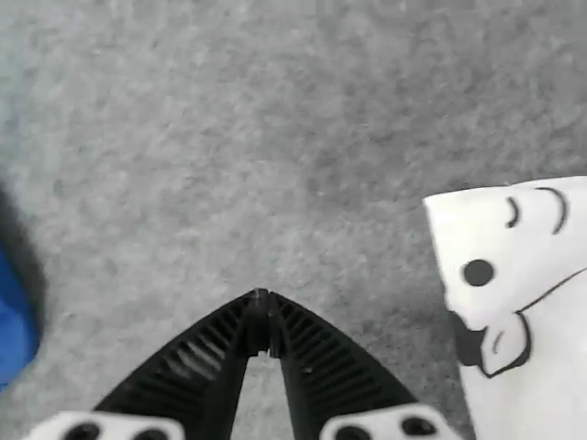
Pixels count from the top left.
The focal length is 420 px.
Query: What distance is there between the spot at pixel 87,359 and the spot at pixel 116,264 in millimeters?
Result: ~46 mm.
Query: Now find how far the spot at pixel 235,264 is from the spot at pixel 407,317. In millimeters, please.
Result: ~72 mm.
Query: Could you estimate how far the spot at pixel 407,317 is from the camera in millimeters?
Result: ~168 mm.
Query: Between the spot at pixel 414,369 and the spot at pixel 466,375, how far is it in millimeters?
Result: ~22 mm.
